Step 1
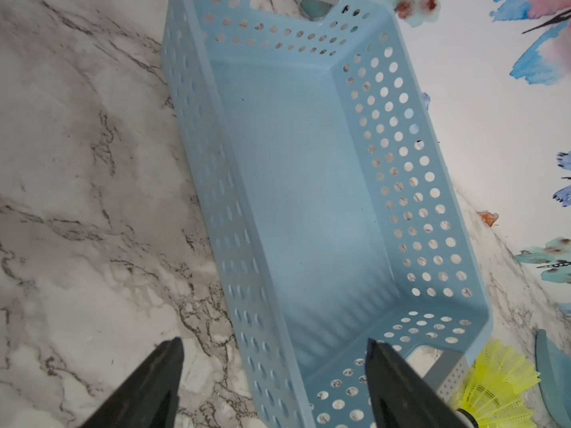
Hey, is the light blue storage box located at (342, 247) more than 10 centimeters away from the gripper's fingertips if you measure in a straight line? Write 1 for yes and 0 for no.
1
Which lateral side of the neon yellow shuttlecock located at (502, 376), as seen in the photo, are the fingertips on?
left
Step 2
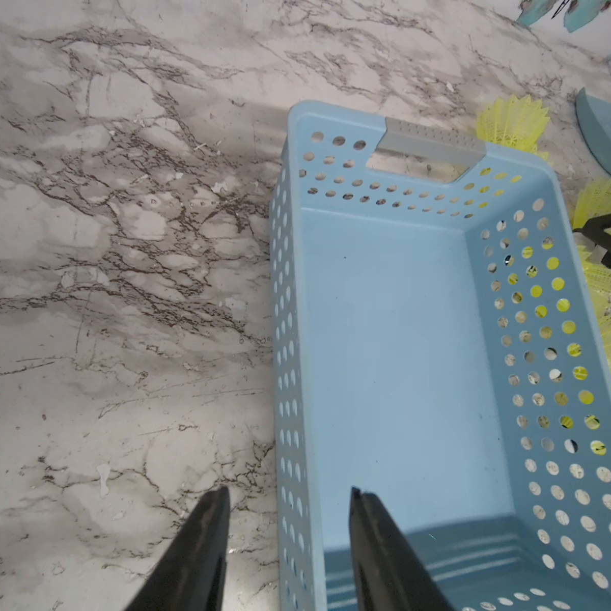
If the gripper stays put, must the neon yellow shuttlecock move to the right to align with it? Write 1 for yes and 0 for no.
0
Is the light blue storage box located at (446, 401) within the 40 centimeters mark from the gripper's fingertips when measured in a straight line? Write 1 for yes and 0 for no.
1
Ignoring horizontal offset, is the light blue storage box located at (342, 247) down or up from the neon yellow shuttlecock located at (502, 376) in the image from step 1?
up
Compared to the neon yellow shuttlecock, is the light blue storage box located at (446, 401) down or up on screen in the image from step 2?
down
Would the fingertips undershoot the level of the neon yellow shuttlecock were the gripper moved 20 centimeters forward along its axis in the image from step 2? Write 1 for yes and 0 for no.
1
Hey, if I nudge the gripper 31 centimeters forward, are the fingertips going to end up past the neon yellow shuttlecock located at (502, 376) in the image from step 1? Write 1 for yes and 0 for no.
1
